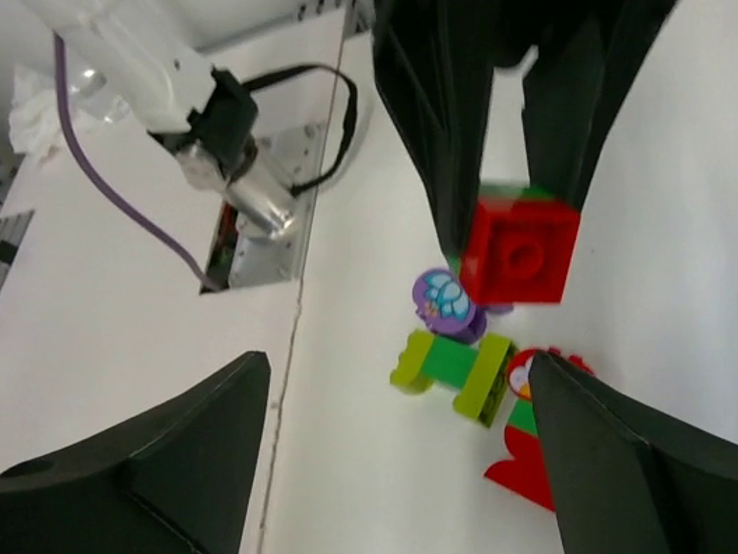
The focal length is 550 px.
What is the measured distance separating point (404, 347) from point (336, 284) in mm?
104

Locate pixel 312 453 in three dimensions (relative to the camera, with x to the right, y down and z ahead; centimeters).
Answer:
(-4.7, 14.7, 45.8)

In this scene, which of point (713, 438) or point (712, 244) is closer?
point (713, 438)

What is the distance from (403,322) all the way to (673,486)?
405 millimetres

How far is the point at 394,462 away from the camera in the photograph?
420mm

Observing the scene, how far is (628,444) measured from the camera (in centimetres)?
8.4

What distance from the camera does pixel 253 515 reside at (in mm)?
453

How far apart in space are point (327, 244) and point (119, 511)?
487 mm

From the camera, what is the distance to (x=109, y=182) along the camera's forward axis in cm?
80.5

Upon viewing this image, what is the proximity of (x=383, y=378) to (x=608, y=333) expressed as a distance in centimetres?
18.2

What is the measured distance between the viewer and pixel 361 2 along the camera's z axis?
0.768 metres

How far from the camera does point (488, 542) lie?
36.3cm

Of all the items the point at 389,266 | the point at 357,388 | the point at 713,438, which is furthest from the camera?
the point at 389,266

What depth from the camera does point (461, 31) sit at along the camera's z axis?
0.153 m

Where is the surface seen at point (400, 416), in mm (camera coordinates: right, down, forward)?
(25, 111, 436)

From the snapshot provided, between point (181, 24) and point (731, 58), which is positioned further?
point (181, 24)

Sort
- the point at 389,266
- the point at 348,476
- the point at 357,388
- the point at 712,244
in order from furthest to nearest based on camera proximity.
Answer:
the point at 389,266, the point at 357,388, the point at 348,476, the point at 712,244

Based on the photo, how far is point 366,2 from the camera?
2.514 ft

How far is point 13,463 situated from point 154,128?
422 mm

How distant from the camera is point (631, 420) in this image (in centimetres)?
9.3

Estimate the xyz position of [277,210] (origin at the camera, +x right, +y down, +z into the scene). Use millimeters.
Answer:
(-93, -68, 571)

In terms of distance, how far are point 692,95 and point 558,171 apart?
34.4 cm
